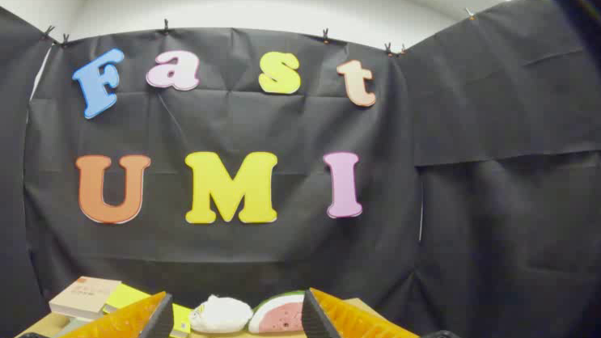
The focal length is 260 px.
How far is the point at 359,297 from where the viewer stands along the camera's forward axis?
970 mm

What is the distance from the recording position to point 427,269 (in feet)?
3.28

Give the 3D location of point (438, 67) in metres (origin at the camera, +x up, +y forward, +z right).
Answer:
(0.528, 0.974, 0.657)

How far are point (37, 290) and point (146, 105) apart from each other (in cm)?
101.9

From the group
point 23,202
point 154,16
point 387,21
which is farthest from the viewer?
point 387,21

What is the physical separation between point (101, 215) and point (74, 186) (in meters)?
0.17

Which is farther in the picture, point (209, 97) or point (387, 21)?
point (387, 21)

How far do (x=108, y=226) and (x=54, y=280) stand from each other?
0.41 m

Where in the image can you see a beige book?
[84,296]

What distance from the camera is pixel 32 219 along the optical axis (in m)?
0.58

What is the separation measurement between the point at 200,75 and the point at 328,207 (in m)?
0.75

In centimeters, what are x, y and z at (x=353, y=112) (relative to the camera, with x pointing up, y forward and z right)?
(27.0, 106.6, 22.9)

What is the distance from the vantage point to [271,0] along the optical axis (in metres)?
1.07

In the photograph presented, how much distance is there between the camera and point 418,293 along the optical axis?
1.00m

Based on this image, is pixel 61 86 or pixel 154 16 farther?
pixel 154 16

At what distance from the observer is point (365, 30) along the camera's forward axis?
1205 mm

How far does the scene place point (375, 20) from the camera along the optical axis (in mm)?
1253

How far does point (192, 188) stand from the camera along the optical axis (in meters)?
0.83
